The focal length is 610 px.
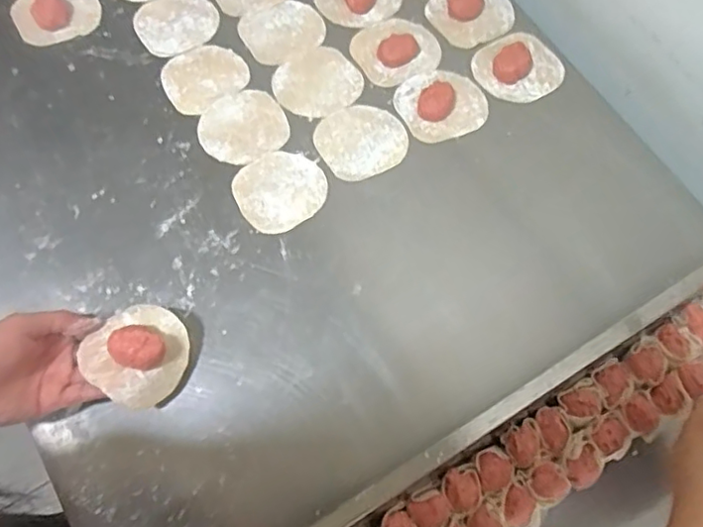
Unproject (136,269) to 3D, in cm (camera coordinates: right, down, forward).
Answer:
(-19.3, 0.6, 54.8)

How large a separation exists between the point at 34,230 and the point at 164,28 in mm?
250

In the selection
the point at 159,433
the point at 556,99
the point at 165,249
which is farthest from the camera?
the point at 556,99

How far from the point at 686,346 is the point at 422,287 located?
218mm

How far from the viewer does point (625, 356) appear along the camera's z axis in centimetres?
49.5

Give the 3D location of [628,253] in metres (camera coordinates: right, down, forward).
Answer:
(0.252, -0.009, 0.557)

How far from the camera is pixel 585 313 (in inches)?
21.34

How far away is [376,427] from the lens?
0.50 m

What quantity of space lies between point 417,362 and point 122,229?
0.966 feet

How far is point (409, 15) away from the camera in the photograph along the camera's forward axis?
65.0 cm

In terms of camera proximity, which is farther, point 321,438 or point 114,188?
point 114,188

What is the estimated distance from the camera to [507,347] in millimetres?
534

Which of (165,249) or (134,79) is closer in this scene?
(165,249)

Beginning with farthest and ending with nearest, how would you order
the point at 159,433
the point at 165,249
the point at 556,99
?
the point at 556,99
the point at 165,249
the point at 159,433

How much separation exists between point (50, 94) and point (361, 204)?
0.34 m

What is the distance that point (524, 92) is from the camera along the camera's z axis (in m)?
0.61

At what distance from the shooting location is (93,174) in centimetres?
58.1

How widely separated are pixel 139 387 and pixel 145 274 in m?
0.12

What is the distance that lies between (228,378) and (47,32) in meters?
0.42

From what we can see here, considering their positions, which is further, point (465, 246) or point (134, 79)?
point (134, 79)

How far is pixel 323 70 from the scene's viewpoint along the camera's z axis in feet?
2.05

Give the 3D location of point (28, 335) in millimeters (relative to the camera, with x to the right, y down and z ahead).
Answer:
(-236, 53, 448)

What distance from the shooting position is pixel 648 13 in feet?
1.85
